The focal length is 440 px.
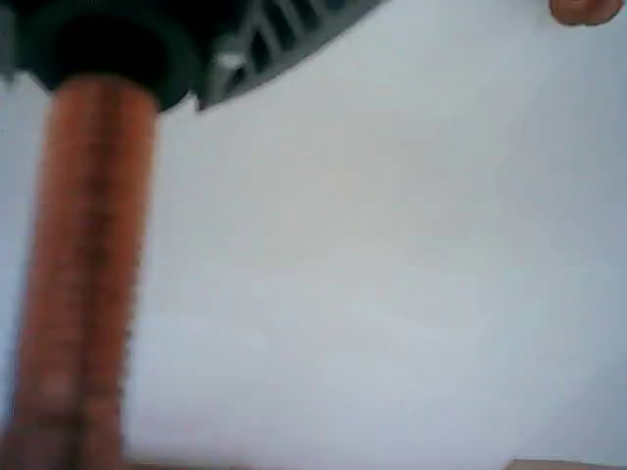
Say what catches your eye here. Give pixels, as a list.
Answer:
- dark sleeve [109, 44]
- threaded copper shaft [86, 273]

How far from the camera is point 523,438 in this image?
0.580ft
